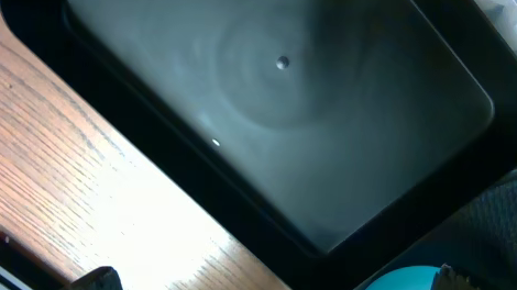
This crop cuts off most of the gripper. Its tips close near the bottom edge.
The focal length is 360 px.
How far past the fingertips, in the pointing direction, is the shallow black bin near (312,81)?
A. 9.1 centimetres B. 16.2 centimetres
B. 16.2 centimetres

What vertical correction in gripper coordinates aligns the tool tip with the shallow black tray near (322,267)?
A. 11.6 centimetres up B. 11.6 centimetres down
B. 11.6 centimetres down

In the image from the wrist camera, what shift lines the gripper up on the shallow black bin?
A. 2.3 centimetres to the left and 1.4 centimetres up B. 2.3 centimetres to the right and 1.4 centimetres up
B. 2.3 centimetres to the right and 1.4 centimetres up

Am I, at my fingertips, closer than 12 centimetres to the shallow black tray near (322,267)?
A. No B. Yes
A. No

